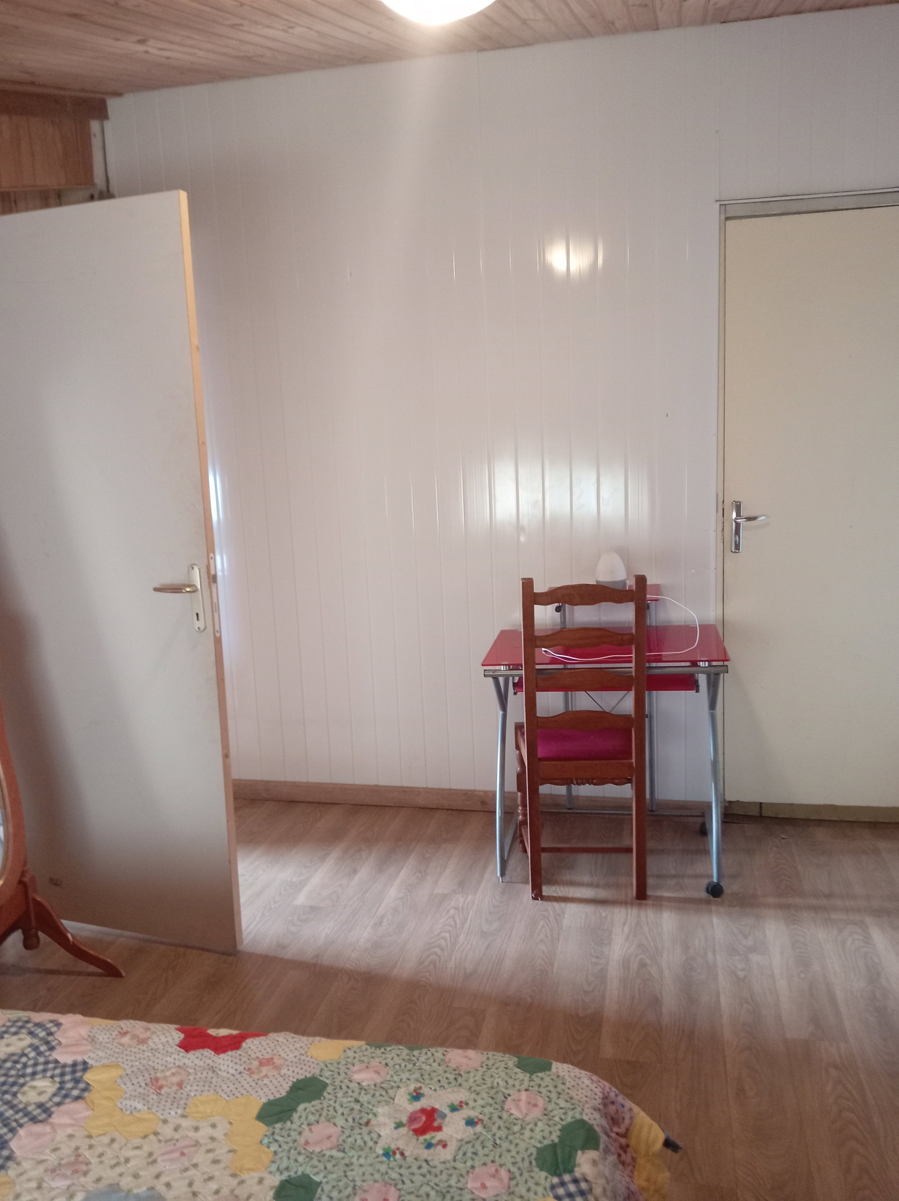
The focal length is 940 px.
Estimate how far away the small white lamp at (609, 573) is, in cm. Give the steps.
Endpoints: (612, 551), (612, 588)
Actual size ≈ 12.7 cm
Apparent size = 588 − 551 = 37 px
Depth = focal length × actual size ÷ apparent size = 940 × 12.7 ÷ 37 = 322.6 cm
